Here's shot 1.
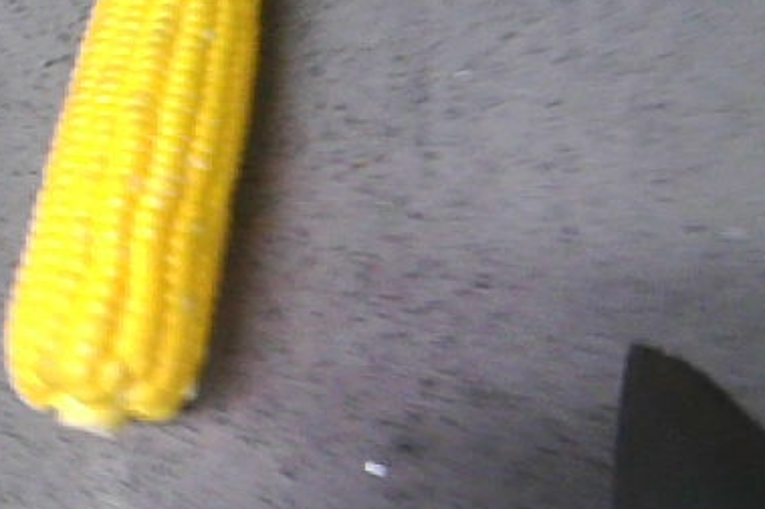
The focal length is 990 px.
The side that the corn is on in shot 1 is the left.
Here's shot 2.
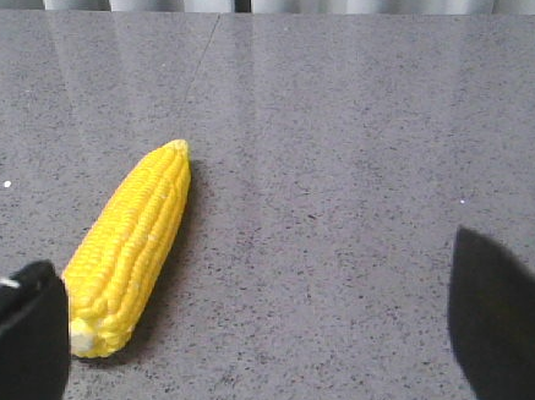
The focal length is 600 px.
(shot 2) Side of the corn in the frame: left.
